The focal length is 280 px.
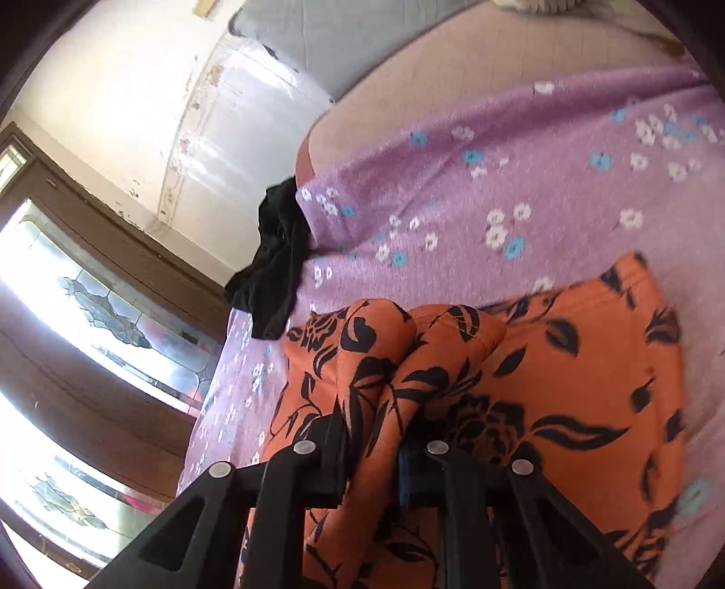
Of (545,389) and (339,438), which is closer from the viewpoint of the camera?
(339,438)

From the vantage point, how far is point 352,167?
0.348 metres

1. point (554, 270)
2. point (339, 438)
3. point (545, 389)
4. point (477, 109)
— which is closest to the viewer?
point (339, 438)

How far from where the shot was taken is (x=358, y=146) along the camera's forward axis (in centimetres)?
33.7

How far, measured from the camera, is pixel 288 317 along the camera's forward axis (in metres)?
0.491

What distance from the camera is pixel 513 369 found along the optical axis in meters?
0.143

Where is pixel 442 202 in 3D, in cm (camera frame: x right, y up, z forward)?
(8.9, 14.1, 30.4)

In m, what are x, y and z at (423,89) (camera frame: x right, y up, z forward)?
(0.070, 0.288, 0.255)

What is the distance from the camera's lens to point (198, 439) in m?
0.584

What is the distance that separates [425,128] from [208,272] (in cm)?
117.5

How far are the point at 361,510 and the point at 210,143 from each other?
3.157 ft

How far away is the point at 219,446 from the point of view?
0.455 m

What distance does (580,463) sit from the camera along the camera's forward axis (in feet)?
0.279

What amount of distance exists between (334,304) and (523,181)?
0.933ft

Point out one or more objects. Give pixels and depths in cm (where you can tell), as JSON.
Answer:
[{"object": "glazed door", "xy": [69, 295]}, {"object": "purple floral sheet", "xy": [498, 158], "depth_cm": 25.7}, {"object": "crumpled black garment", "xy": [276, 272], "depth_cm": 51.6}]

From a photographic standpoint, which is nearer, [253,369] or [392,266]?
[392,266]

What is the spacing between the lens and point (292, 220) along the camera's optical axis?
523 mm

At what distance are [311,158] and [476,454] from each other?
0.477m
